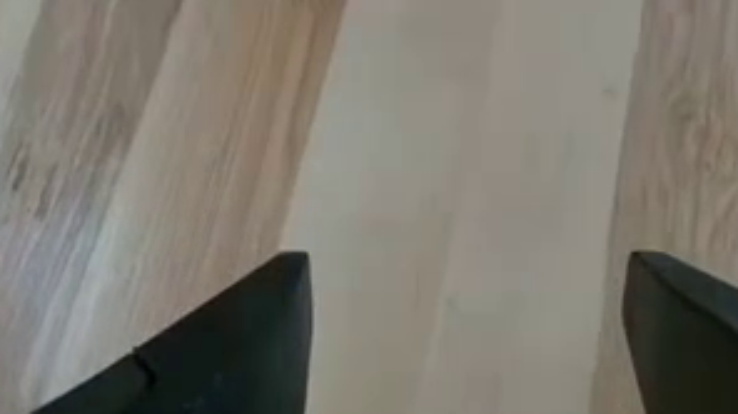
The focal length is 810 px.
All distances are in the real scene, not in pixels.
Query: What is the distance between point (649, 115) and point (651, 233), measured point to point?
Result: 3.5 cm
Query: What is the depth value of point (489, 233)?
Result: 22.0 cm
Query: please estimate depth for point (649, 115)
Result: 23.4 cm
